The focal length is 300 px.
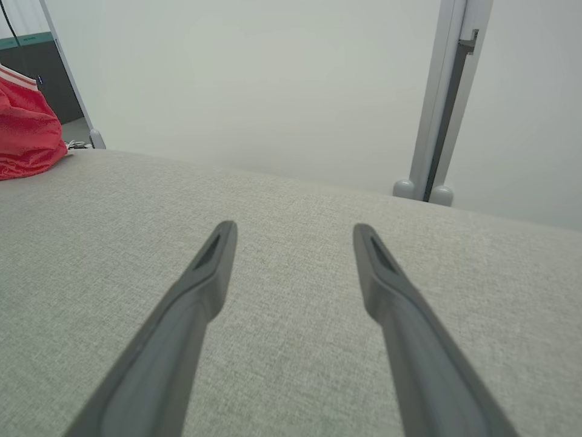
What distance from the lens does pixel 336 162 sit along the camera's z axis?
631 mm

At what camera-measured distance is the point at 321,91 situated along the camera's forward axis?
0.561 m

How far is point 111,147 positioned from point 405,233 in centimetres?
103.1

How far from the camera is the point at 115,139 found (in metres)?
0.949

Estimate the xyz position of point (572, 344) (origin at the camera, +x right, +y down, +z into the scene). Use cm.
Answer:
(16.1, 7.2, 15.8)

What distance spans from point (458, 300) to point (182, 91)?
74.4cm

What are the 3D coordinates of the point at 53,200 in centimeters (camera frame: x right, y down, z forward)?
(-26.9, -2.0, 33.2)

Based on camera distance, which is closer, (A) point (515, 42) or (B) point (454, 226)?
(B) point (454, 226)

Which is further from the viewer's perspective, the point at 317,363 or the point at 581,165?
the point at 581,165

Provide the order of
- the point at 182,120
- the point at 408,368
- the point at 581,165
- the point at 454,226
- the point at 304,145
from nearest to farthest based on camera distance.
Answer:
1. the point at 408,368
2. the point at 454,226
3. the point at 581,165
4. the point at 304,145
5. the point at 182,120

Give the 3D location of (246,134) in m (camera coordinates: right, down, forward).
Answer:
(-0.106, -0.200, 0.699)

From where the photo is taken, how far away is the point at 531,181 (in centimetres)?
47.7

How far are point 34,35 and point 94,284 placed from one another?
212.5 centimetres

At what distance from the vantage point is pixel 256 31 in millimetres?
554

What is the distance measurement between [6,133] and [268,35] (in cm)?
43.8

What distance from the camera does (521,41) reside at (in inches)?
15.26

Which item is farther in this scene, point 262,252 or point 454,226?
point 454,226

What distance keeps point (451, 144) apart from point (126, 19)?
764 millimetres

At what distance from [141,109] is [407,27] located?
705mm

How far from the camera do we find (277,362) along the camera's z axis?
0.160 m

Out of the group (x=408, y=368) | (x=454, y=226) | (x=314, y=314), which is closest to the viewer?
(x=408, y=368)

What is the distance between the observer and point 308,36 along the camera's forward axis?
0.517 meters

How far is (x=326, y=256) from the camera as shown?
0.749 feet
